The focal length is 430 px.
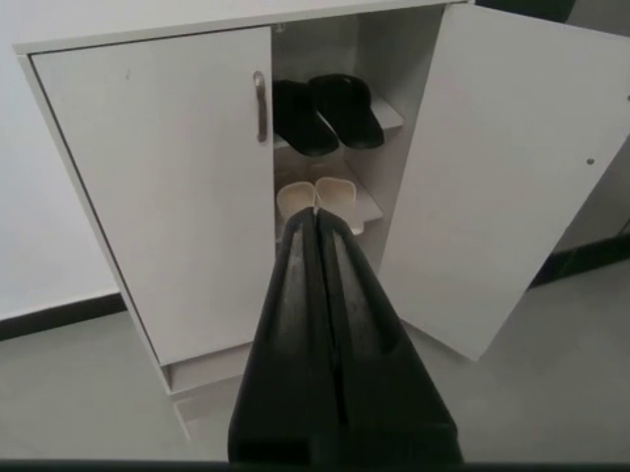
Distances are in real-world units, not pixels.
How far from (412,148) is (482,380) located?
700 mm

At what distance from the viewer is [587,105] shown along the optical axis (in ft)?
1.90

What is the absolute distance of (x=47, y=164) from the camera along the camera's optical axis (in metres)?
0.83

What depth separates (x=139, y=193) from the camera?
1.976 ft

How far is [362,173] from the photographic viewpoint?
1032 mm

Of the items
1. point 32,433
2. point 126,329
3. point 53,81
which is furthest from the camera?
point 126,329

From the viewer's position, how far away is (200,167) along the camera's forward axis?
0.61 meters

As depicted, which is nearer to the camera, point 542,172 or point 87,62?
point 87,62

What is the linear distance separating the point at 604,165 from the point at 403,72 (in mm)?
343

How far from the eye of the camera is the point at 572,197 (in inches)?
25.99

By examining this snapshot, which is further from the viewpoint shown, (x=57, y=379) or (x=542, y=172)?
(x=57, y=379)

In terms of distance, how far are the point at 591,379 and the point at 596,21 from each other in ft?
2.93

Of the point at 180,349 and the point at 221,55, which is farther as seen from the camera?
the point at 180,349

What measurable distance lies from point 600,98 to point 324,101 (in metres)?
0.42

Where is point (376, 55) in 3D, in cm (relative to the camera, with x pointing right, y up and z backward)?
(11.6, 35.0, -85.1)

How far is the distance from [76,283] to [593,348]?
1404 millimetres

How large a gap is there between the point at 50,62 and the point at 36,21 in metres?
0.07

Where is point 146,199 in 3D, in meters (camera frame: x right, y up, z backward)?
(-0.248, 0.053, -0.615)

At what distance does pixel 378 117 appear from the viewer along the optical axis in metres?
0.82

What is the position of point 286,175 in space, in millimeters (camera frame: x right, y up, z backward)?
(-69, 143, -1015)

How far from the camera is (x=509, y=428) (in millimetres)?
1071

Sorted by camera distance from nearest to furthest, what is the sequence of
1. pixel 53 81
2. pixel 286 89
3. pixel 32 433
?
pixel 53 81 < pixel 286 89 < pixel 32 433

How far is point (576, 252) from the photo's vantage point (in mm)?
1302
